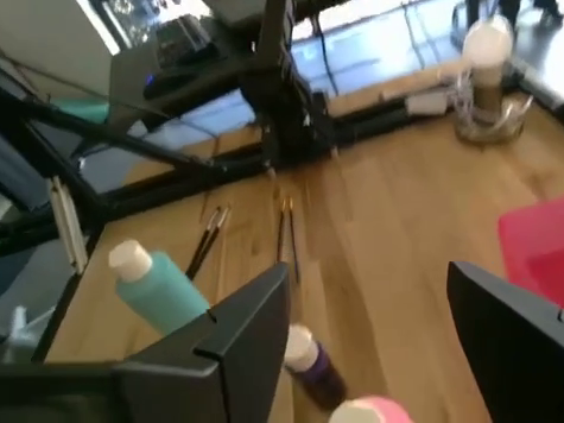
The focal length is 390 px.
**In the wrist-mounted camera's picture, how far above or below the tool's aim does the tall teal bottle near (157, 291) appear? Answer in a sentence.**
Seen from the wrist camera, the tall teal bottle near (157, 291) sits off the gripper axis vertically, at 120 millimeters down.

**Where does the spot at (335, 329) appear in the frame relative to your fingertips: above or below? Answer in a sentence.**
In the frame, the spot at (335, 329) is below the fingertips.

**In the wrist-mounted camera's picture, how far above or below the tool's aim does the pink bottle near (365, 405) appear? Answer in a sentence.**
Seen from the wrist camera, the pink bottle near (365, 405) sits off the gripper axis vertically, at 95 millimeters down.

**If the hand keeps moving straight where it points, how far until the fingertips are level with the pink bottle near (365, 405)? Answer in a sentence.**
For the fingertips to be even with the pink bottle near (365, 405), the arm must advance 41 millimeters.

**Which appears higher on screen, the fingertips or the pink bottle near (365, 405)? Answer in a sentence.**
In the image, the fingertips appear higher than the pink bottle near (365, 405).

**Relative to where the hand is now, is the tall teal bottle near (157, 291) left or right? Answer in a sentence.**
To center on the tall teal bottle near (157, 291), the arm must translate left.

